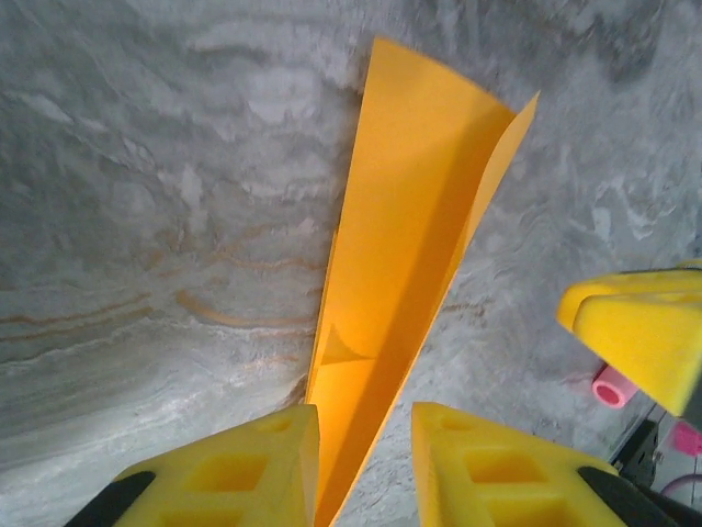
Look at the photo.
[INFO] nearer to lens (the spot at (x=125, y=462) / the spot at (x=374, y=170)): The spot at (x=125, y=462).
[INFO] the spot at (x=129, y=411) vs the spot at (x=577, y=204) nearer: The spot at (x=129, y=411).
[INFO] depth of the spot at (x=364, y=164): 0.139 m.
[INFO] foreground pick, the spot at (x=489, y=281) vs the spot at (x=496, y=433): The spot at (x=496, y=433).
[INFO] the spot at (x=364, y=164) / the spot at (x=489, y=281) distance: 0.092 m.
